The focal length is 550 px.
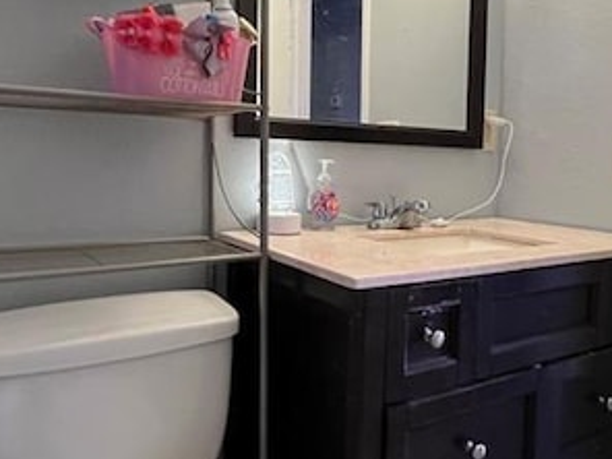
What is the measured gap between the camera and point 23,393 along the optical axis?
0.79 m

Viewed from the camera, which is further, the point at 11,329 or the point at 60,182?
the point at 60,182

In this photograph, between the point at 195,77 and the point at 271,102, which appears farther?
the point at 271,102

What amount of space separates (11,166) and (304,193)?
0.64 m

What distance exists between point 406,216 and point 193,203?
547mm

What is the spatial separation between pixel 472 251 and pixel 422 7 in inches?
27.6

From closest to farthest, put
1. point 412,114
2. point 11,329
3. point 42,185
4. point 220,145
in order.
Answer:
1. point 11,329
2. point 42,185
3. point 220,145
4. point 412,114

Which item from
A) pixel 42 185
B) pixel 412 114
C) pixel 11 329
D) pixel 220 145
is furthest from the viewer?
pixel 412 114

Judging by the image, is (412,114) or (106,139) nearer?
(106,139)

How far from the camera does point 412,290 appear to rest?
0.88 meters

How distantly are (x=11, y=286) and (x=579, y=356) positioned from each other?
108 cm

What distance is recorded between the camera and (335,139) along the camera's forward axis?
1326mm

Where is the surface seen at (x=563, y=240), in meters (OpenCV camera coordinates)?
(0.56, 0.02, 1.26)

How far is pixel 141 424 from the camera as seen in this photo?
0.89 m

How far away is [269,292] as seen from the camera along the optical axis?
3.56ft

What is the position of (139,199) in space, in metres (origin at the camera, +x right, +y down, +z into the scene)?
(-0.34, -0.07, 1.09)

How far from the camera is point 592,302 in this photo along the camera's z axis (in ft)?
3.74

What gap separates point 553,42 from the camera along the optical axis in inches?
58.6

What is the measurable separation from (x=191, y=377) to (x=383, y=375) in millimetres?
317

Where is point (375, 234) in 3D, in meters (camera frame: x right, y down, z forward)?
(0.16, 0.00, 1.32)

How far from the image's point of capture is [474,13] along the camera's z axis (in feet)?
4.97

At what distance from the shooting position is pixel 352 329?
85 centimetres

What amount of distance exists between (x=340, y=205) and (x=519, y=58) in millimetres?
710
